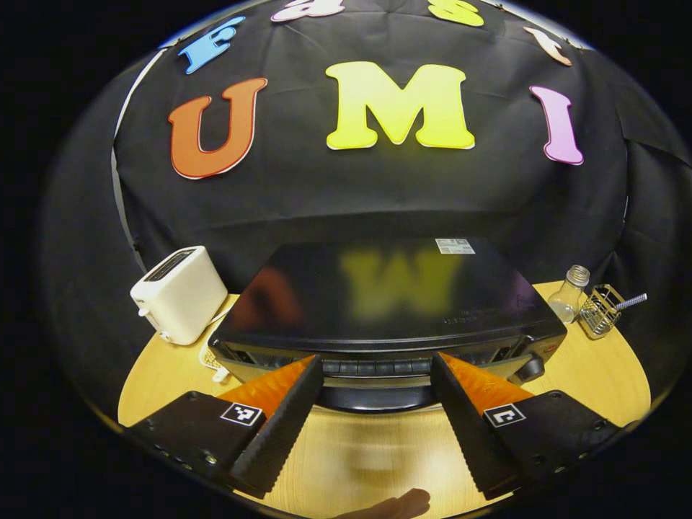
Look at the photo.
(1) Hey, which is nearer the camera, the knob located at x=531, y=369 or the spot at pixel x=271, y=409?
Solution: The spot at pixel x=271, y=409, by the look of it.
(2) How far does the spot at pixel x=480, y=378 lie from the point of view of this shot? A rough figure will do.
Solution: Somewhere near 0.09 m.
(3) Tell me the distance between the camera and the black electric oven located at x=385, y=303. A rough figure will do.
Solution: 0.18 m.
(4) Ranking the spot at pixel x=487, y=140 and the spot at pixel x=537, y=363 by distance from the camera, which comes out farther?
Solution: The spot at pixel x=487, y=140.
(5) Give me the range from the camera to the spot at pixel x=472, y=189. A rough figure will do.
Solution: Roughly 0.44 m from the viewpoint.
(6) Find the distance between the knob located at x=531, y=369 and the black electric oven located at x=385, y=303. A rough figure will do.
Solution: Just about 0.15 m.
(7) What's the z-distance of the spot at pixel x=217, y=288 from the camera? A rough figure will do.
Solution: Depth: 0.48 m.
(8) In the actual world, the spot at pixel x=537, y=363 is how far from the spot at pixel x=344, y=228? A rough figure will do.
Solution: Looks like 0.45 m.
